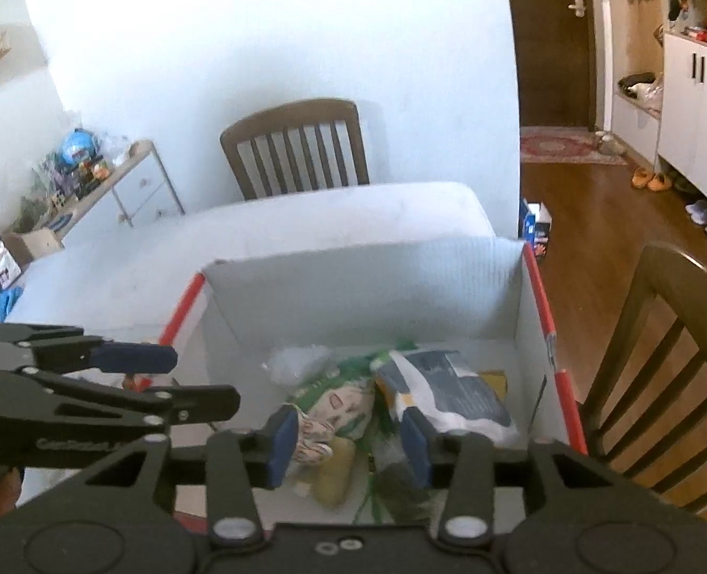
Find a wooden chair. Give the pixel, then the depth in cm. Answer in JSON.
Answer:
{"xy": [298, 143], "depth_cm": 125.7}

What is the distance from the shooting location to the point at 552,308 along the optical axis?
135.1cm

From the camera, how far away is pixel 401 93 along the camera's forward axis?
115.6 cm

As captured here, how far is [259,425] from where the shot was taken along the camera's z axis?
32.6cm

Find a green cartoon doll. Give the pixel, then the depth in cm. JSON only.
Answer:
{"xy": [332, 412], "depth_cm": 27.8}

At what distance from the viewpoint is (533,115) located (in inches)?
99.06

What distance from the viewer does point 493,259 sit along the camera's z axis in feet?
0.955

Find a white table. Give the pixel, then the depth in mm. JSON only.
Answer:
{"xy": [308, 217], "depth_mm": 593}

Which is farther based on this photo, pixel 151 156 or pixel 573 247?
pixel 573 247

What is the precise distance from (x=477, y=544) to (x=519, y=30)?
299.9 cm

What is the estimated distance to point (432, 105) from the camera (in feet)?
3.850

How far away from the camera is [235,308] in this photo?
14.20 inches

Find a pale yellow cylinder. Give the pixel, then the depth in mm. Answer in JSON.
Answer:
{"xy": [335, 473], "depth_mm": 253}

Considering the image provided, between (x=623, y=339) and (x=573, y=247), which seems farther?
(x=573, y=247)

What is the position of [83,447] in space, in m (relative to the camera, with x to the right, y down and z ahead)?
(-0.093, 0.052, 0.102)

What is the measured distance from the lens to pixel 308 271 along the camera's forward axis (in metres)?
0.327

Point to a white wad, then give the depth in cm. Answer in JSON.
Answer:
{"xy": [298, 362], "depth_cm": 34.2}

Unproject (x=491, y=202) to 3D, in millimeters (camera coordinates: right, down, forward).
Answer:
(513, -326, 1388)

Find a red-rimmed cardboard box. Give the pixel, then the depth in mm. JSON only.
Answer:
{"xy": [361, 285], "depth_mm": 330}

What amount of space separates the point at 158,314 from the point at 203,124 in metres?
1.020

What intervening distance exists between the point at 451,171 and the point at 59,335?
133.0cm

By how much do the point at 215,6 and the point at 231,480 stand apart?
1.374 metres
